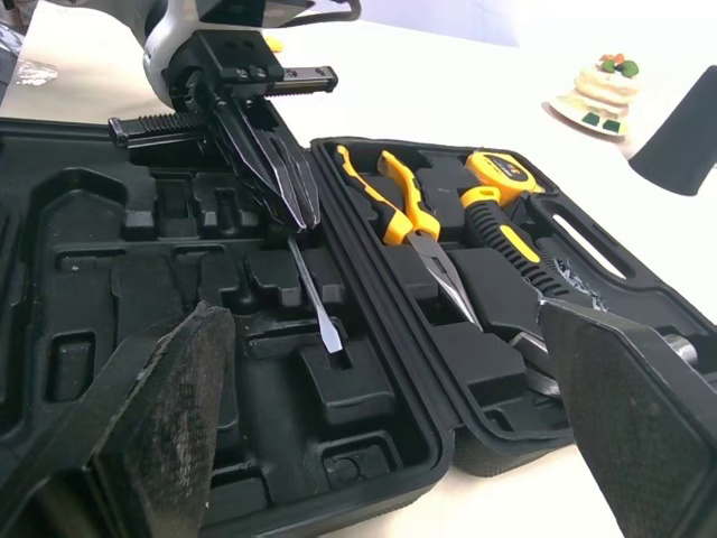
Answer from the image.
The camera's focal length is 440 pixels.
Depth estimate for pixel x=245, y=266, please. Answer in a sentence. The z-distance from the camera to pixel x=245, y=266 is 203 millimeters.
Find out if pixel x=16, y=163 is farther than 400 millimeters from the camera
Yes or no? No
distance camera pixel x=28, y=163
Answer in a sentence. Judging by eye, pixel x=28, y=163 is 217 millimeters from the camera.
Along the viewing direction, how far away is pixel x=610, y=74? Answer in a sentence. In camera coordinates, pixel x=610, y=74 has a depth of 539 millimeters.
